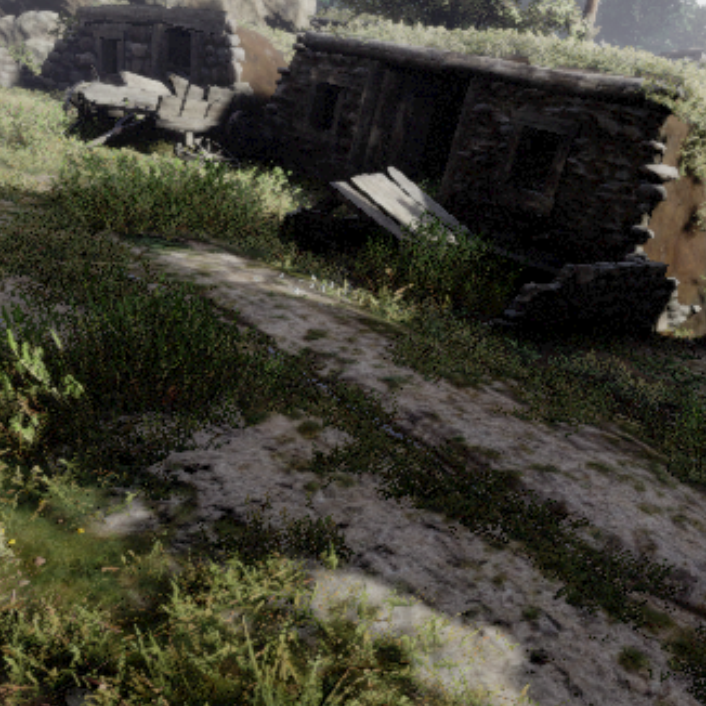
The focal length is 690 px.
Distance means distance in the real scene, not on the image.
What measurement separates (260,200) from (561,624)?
28.1 ft

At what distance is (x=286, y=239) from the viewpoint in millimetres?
9179

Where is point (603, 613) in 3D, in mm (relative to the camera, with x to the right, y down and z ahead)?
(1181, 1233, 3035)

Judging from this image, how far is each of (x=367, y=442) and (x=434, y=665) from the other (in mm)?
1729

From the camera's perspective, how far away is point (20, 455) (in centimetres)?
357

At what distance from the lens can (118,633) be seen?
8.57 feet

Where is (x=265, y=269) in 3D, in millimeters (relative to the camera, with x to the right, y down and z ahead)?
(-859, -816, 7467)

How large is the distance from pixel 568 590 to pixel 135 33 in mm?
18443

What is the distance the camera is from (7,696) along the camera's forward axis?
2.33 metres

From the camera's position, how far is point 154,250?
24.2 feet

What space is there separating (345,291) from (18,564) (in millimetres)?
4777

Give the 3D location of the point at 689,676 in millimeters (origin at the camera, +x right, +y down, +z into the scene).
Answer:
(1454, 1399, 2711)

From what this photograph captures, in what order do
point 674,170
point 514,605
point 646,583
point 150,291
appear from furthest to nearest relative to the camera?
point 674,170 → point 150,291 → point 646,583 → point 514,605

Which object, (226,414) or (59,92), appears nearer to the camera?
(226,414)

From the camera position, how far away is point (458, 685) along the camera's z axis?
7.73ft

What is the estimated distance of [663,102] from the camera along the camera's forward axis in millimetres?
8861

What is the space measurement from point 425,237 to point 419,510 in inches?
215

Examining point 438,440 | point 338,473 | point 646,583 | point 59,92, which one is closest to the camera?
point 646,583

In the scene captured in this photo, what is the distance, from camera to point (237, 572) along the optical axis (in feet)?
8.99

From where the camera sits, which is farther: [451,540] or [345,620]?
[451,540]

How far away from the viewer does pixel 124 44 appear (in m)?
18.5

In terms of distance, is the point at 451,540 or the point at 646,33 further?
the point at 646,33

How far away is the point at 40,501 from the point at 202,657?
1171 millimetres
